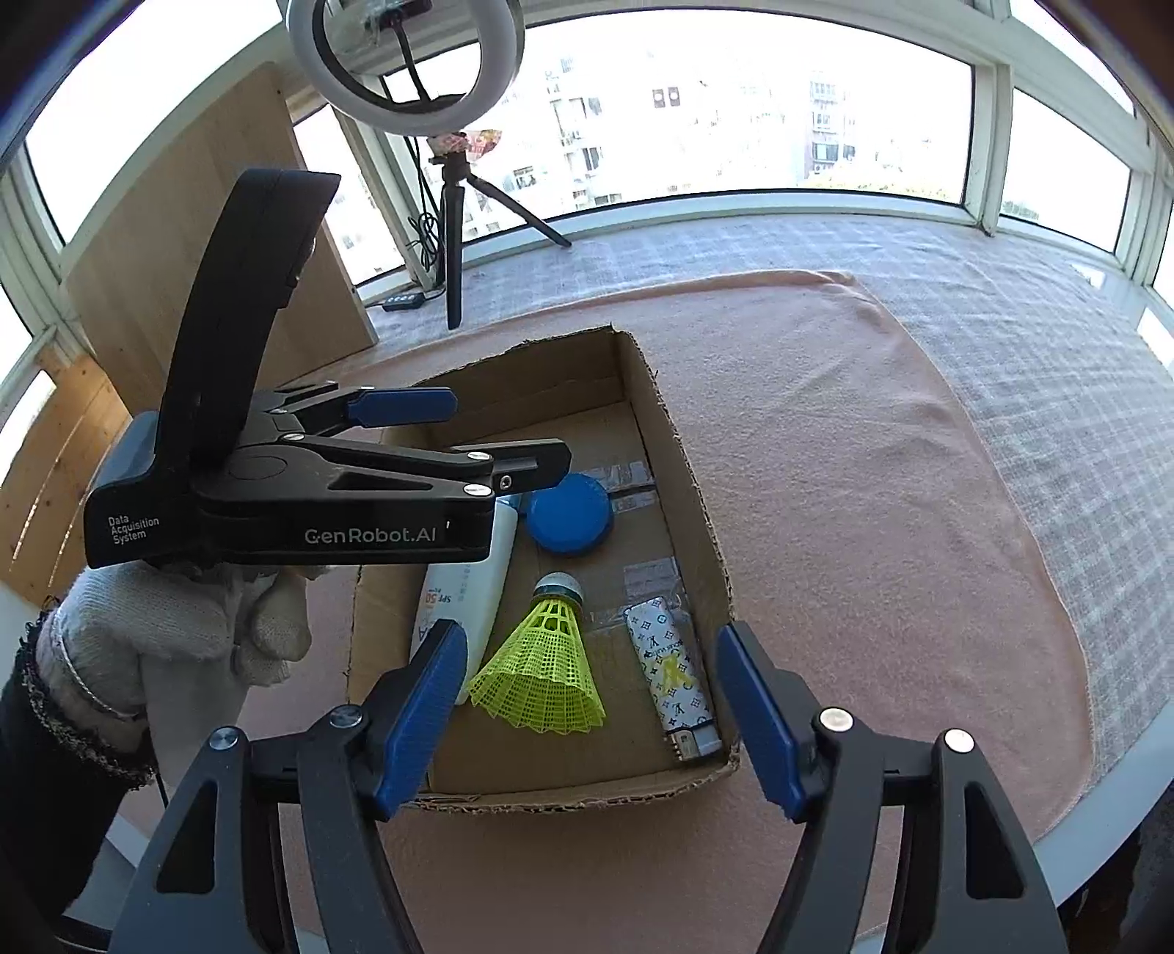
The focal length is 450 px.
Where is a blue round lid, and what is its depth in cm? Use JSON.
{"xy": [569, 518], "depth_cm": 25.8}
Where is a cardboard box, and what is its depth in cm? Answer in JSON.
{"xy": [585, 389], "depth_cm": 31.1}
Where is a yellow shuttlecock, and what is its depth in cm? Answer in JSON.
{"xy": [536, 684], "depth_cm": 18.1}
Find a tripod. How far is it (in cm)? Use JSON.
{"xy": [454, 164], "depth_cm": 35.6}
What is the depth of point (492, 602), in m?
0.23
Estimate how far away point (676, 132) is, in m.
0.43
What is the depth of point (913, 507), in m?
0.23
